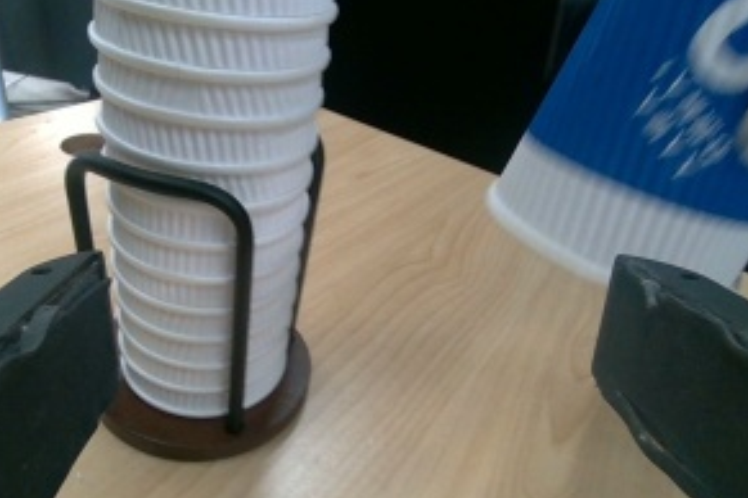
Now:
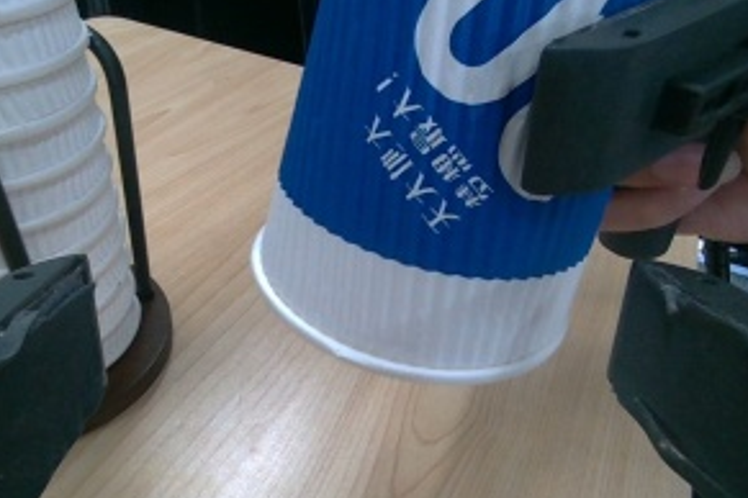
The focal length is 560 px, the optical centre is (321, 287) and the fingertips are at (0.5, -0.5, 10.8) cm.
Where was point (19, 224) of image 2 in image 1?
[246, 274]
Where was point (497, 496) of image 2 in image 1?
out of view
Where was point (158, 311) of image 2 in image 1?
[300, 356]
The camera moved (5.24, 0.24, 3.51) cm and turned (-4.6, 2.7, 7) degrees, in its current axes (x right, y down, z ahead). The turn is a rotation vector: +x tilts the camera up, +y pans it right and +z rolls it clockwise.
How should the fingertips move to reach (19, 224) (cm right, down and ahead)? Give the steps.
Same point in image 1: (246, 274)
Lens distortion: small
Without the rotation = (246, 274) rotated by (4.6, -2.7, -7) degrees = (215, 240)
Parallax in x = 215 - 19 = 196 px
Pixels from centre = 215 - 321 = -106 px
Depth = (focal length * move right - pixels from centre * move ahead) / parallax = (560 * 5.24 - (-106) * 3.51) / 196 = (2934.4 - (-372.06)) / 196 = 3306.46 / 196 = 16.9 cm
Right of the camera = (x - centre x) * depth / focal length = (19 - 321) * 16.9 / 560 = -9.1 cm
Down from the camera = (y - centre y) * depth / focal length = (224 - 287) * 16.9 / 560 = -1.9 cm
From the fingertips = (right, down, depth) - fingertips = (-9.1, -1.9, 16.9) - (0.5, -0.5, 10.8) = (-9.6, -1.4, 6.1) cm
Would closing now pinch that exact spot? no
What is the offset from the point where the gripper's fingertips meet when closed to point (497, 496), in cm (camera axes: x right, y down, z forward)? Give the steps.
Same point in image 1: out of view, so can't triangulate
Depth by eye ~ 21.0 cm
Right of the camera = (x - centre x) * depth / focal length = (497 - 321) * 21.0 / 560 = 6.6 cm
Down from the camera = (y - centre y) * depth / focal length = (496 - 287) * 21.0 / 560 = 7.8 cm
From the fingertips = (right, down, depth) - fingertips = (6.6, 7.8, 21.0) - (0.5, -0.5, 10.8) = (6.1, 8.3, 10.2) cm
Would closing now pinch that exact spot? no
